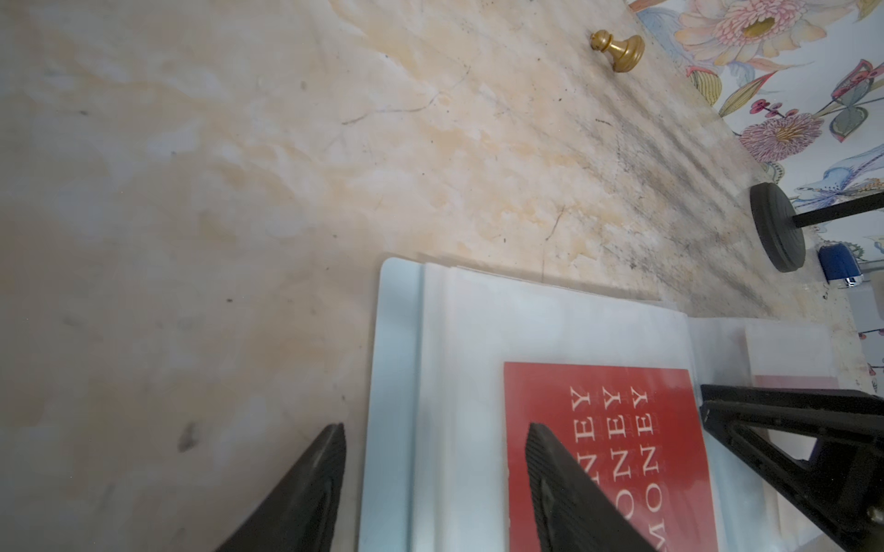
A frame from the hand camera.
How far must the end effector move forward until its tips are level with the red photo card at (621, 415)?
A. 4 cm
B. 9 cm

A. 4 cm

The red photo card at (621, 415) - right of the hand or not?
A. Yes
B. No

A. Yes

